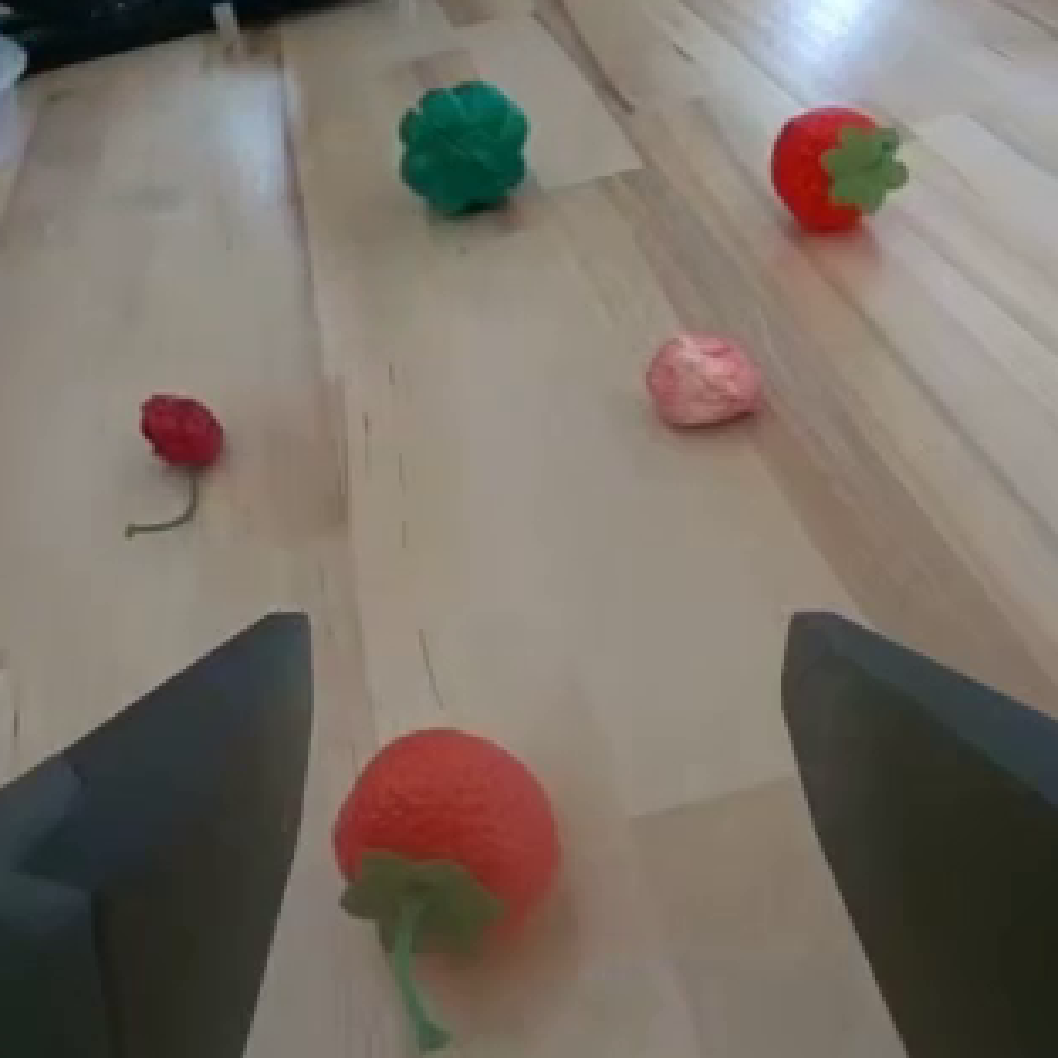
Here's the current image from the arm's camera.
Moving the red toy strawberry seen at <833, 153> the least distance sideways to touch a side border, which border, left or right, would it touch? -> right
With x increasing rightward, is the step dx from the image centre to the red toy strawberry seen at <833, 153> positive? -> yes
